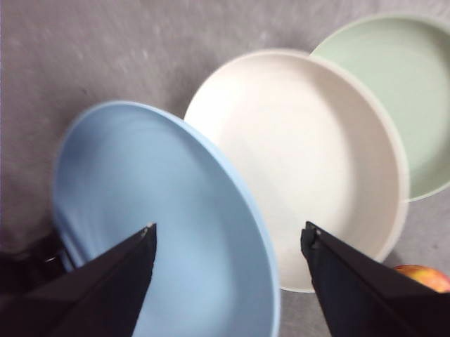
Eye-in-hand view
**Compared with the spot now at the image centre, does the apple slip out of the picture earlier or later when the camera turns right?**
later

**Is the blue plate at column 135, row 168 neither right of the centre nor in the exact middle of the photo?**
yes

